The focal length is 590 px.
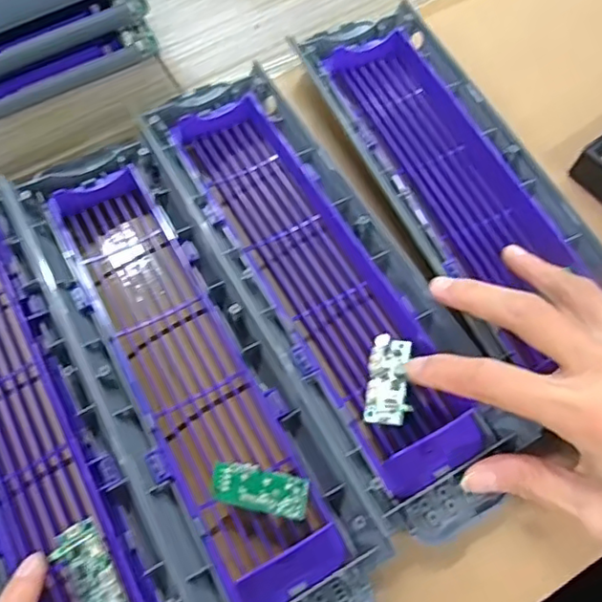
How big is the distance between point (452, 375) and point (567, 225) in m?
0.12

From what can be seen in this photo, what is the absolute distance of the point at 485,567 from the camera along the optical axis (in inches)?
10.50

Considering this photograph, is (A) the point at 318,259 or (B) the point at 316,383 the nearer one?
(B) the point at 316,383

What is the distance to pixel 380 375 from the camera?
11.17 inches

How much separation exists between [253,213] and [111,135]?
12.4 centimetres

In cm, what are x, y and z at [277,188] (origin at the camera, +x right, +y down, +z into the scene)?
(-1.4, -6.6, 34.2)

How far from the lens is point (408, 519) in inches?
10.23

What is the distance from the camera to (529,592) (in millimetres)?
259

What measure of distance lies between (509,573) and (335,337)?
133mm

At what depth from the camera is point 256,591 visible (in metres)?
0.25

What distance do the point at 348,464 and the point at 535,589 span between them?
10.1 centimetres

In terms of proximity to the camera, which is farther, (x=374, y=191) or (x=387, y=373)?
(x=374, y=191)

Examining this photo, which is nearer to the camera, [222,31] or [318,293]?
[318,293]

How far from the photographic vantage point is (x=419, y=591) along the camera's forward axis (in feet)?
0.87

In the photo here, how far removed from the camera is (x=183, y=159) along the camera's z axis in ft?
1.12

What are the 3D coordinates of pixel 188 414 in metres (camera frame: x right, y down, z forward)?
(-0.057, 0.057, 0.297)

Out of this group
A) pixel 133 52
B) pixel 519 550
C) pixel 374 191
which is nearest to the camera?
pixel 519 550

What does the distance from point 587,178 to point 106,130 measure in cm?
30.1

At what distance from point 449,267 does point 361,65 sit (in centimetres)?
15.2

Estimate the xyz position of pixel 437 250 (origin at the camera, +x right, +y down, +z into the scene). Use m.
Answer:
(0.073, -0.027, 0.312)

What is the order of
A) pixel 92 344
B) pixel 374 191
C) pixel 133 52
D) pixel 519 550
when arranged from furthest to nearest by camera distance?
pixel 133 52, pixel 374 191, pixel 92 344, pixel 519 550

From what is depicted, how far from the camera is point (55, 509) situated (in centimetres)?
27.8

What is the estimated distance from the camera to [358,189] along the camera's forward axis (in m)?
0.32
